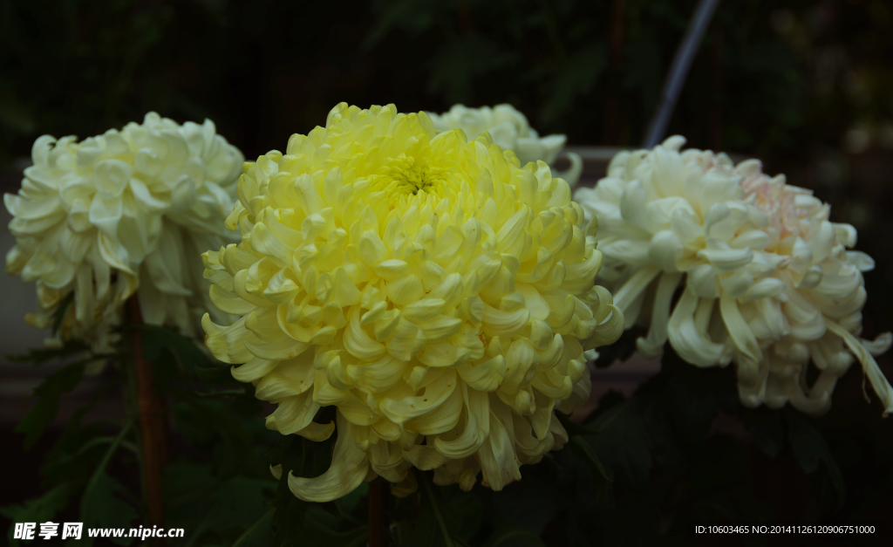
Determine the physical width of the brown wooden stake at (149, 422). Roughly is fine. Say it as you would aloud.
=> eleven millimetres
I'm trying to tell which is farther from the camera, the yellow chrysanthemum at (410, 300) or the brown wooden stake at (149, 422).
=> the brown wooden stake
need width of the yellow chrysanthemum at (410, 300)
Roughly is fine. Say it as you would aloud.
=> one hundred thirty-one millimetres
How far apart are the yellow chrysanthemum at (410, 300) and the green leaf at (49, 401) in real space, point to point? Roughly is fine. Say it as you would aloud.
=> two hundred eighteen millimetres
